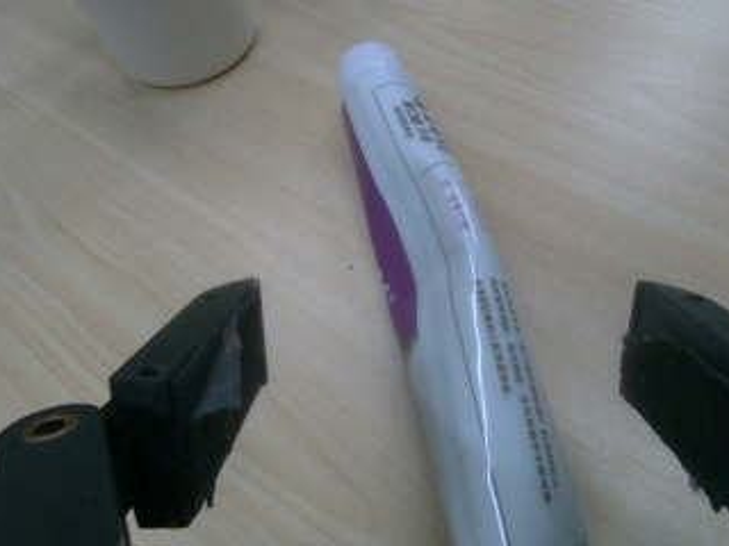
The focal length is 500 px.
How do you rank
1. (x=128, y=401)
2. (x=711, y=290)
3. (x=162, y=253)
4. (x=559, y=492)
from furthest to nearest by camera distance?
(x=162, y=253), (x=711, y=290), (x=559, y=492), (x=128, y=401)

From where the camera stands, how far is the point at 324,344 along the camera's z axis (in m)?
0.156

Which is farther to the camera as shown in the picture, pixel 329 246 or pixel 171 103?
pixel 171 103

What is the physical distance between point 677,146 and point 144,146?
0.716 feet

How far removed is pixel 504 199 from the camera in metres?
0.176

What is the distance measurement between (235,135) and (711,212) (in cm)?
18.6

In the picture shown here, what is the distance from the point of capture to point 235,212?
0.632 ft

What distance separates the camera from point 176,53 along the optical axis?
0.226 metres

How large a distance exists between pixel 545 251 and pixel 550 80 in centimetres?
8.9

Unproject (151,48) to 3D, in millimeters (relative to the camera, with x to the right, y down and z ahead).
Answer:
(-93, -99, 224)

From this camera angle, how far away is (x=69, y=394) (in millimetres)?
162

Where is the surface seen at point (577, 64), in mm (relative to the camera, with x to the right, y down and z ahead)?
(92, -90, 208)

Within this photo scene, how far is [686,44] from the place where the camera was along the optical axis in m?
0.204

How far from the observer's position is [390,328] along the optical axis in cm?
15.5

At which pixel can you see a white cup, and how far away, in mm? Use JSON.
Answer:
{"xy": [176, 37], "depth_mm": 221}

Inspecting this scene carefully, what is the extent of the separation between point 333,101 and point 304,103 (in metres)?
0.013

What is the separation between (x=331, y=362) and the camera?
15.2cm

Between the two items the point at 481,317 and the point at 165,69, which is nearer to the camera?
the point at 481,317
